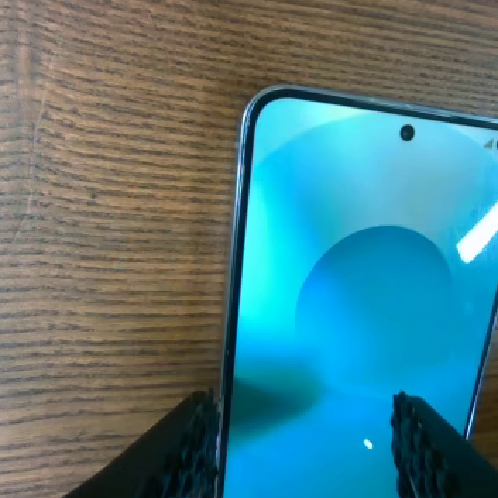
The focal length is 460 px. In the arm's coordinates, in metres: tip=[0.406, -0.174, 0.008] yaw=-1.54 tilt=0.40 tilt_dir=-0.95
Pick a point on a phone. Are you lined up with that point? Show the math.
Phone: pixel (383, 182)
Going straight down, the gripper lands at: (292, 390)
Gap right in the image ≈ 0.019 m
Gap up in the image ≈ 0.047 m
Image right, in the arm's axes = (cos(yaw), sin(yaw)) = (cos(-1.54), sin(-1.54)) = (0.031, -1.000)
Image up, in the arm's axes = (-sin(yaw), cos(yaw)) = (1.000, 0.031)
Move = gap right · image right + gap up · image up = 0.019 · (0.031, -1.000) + 0.047 · (1.000, 0.031) = (0.048, -0.018) m
New position = tip + move = (0.406, -0.174) + (0.048, -0.018) = (0.454, -0.192) m
Distance to move = √(0.048² + (-0.018)²) = 0.051 m
Lined up (within 0.02 m)? 0.051 ≥ 0.02, so no
